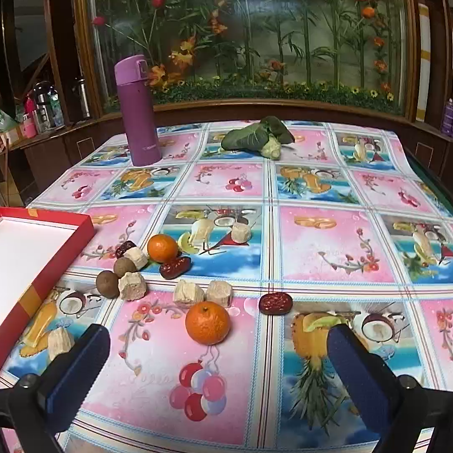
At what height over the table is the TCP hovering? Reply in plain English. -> The drop is 6.5 cm.
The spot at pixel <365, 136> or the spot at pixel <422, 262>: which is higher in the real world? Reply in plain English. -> The spot at pixel <365, 136> is higher.
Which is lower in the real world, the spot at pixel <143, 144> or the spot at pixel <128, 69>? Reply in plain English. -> The spot at pixel <143, 144> is lower.
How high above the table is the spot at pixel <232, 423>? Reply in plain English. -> It's 0.0 cm up.
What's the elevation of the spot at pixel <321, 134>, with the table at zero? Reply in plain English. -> Its height is 3.0 cm.
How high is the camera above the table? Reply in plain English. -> The camera is at 17.9 cm.
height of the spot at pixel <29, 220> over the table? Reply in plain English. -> Its height is 1.6 cm.
